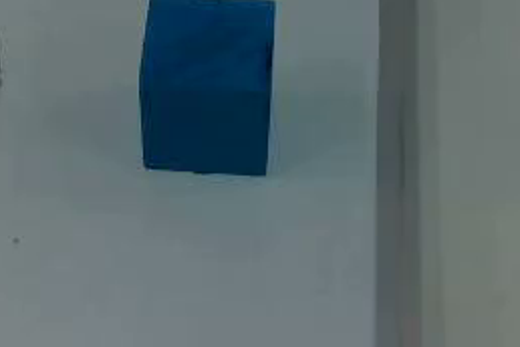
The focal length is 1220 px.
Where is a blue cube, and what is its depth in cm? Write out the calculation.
Position in the image: (208, 85)
Endpoints: (139, 81), (270, 87)
Size in pixels = sqrt((270 - 139)^2 + (87 - 81)^2) = 131 px
Physical size ≈ 4.7 cm
Distance from the camera = focal length * physical size / size in pixels = 1220 * 4.7 / 131 = 43.8 cm
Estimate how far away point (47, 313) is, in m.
0.435
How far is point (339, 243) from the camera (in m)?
0.456
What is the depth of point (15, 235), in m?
0.459
